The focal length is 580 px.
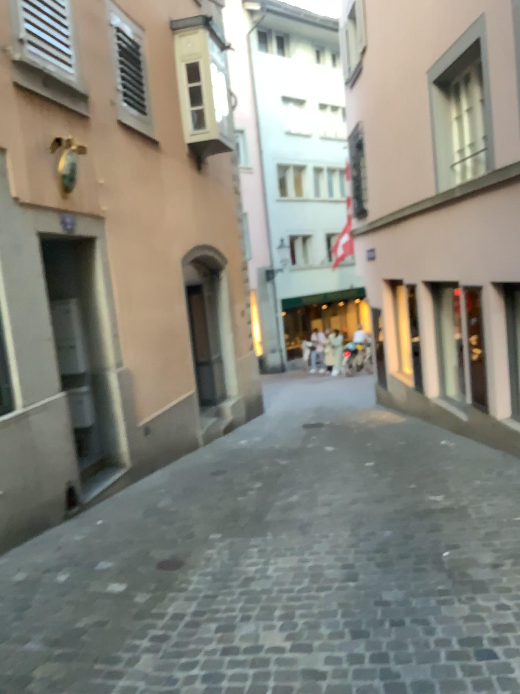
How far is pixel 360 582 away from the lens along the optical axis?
3.16 metres

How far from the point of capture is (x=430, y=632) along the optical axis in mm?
2584

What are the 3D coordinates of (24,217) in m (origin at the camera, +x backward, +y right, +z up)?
(-4.66, -1.87, 0.98)

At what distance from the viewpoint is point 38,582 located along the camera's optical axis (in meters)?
3.55

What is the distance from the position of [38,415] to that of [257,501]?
6.36 feet

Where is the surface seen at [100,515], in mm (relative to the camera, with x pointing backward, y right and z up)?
(-4867, -1321, -1462)

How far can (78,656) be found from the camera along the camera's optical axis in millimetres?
2686

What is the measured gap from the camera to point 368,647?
250 centimetres

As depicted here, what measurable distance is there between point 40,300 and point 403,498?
11.0 feet

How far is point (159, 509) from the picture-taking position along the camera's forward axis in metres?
4.93

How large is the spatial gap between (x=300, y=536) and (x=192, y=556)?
2.44 feet

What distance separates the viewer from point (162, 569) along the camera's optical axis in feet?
11.9

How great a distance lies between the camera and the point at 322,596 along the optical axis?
9.97 ft

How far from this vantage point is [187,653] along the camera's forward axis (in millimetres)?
2627

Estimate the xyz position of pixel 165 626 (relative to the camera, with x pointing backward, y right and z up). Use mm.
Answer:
(-2900, -464, -1422)

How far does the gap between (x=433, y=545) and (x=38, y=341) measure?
10.9 ft
